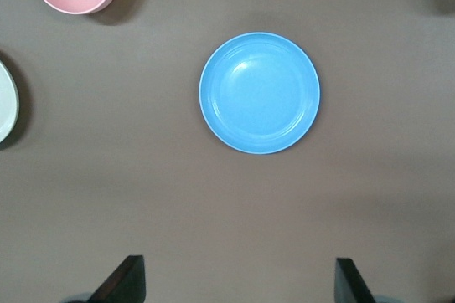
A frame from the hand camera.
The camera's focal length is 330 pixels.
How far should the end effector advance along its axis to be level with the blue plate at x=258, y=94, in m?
Around 0.402 m forward.
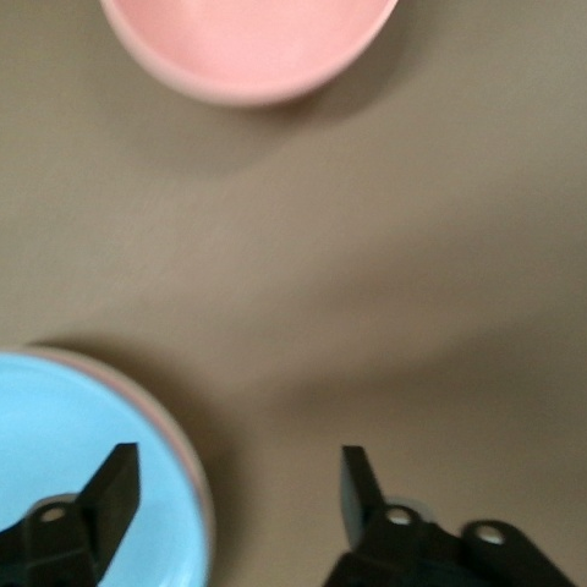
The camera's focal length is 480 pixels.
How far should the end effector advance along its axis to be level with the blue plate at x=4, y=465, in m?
Around 0.108 m forward.
